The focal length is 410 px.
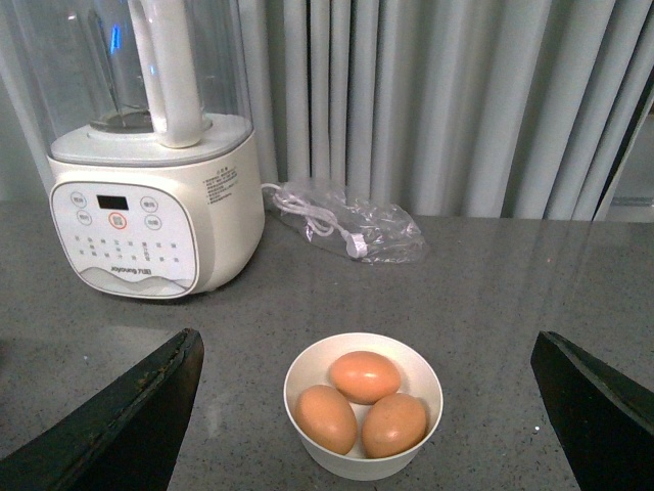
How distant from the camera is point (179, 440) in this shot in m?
0.090

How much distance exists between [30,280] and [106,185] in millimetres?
232

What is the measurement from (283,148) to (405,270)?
0.280m

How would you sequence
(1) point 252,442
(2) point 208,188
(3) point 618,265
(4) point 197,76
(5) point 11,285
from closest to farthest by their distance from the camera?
(1) point 252,442 → (4) point 197,76 → (2) point 208,188 → (5) point 11,285 → (3) point 618,265

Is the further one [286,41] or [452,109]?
[452,109]

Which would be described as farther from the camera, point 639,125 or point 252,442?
point 639,125

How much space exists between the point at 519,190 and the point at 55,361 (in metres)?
0.677

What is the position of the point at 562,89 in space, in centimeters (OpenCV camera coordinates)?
(32.8, -22.6, 56.4)

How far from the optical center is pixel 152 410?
0.257 ft

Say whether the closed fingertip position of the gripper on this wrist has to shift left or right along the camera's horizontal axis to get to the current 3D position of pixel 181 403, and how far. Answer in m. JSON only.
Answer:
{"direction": "left", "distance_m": 0.040}

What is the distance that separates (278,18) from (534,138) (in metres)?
0.416

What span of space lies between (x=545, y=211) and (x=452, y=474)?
20.46 inches

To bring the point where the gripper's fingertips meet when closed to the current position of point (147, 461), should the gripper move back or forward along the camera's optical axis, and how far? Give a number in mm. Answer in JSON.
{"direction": "back", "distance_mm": 22}

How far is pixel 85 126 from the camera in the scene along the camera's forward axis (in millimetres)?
442

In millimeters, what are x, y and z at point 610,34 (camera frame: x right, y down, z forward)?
(364, -279, 520)

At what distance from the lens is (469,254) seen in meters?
0.565

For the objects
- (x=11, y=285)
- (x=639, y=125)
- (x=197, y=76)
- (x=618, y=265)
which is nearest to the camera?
(x=197, y=76)

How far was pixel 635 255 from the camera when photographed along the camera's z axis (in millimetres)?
564

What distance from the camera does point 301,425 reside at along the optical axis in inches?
11.47

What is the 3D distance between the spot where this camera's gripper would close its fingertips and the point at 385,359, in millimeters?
250

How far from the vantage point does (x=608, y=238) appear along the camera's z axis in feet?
1.982

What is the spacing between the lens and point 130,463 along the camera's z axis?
0.238 feet

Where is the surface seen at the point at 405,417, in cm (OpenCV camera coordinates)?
(5.4, 11.7, 28.5)

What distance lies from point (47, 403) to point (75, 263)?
5.79 inches

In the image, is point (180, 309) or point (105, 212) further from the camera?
point (180, 309)

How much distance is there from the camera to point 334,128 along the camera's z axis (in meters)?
0.603

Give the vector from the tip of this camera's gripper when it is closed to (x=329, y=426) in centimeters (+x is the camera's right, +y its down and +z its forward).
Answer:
(-0.7, 10.0, 18.3)
